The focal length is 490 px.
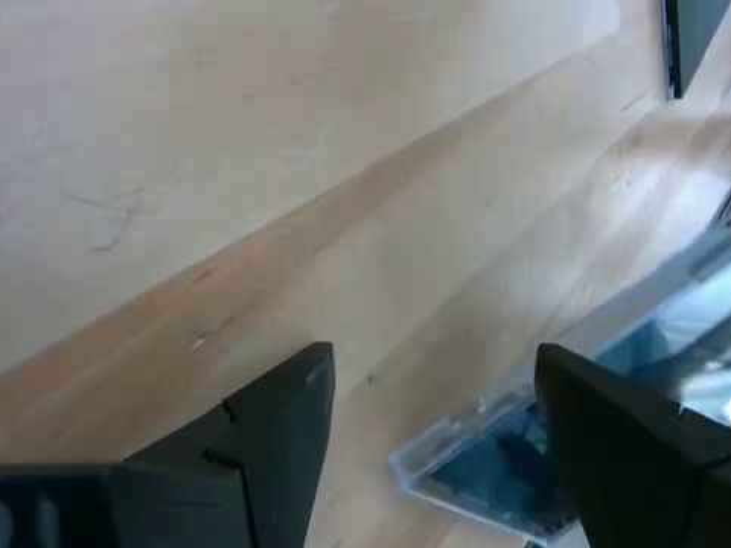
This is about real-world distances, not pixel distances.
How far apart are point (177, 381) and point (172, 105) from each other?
0.149 ft

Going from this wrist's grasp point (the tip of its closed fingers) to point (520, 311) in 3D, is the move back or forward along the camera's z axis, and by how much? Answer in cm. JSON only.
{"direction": "forward", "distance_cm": 6.6}

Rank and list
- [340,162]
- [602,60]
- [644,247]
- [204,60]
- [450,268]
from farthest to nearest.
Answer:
[644,247] → [602,60] → [450,268] → [340,162] → [204,60]

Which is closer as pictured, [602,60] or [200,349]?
[200,349]

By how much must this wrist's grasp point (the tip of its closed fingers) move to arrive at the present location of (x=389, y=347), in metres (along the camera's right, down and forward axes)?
(-0.010, -0.001, 0.017)

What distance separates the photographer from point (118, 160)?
0.243ft

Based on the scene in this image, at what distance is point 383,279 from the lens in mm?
120

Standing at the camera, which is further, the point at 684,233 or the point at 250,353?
the point at 684,233

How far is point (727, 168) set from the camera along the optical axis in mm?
417

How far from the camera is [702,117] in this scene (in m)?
0.325

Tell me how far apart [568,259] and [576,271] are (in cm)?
1.2

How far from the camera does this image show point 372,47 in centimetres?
10.6

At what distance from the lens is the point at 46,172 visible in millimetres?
68

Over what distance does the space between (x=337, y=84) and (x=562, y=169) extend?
113 mm

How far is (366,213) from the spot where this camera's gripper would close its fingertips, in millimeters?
37

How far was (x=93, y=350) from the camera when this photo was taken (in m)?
0.076

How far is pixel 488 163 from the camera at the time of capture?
0.145m

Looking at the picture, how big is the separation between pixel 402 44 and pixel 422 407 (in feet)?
0.312

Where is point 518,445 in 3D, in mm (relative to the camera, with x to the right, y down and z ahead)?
(40, 44, 125)

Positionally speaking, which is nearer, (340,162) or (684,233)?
(340,162)

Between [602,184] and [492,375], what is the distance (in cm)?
10.6

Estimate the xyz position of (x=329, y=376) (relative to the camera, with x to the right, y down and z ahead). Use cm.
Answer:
(-0.7, 2.1, 10.0)

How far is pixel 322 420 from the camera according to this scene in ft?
0.312

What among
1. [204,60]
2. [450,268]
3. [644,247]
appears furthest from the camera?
[644,247]

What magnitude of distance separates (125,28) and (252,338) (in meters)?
0.055

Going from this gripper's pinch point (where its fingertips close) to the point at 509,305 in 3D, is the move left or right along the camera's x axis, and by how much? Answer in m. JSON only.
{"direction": "right", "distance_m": 0.034}

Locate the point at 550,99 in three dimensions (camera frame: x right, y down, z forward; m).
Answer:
(0.063, -0.060, 0.166)
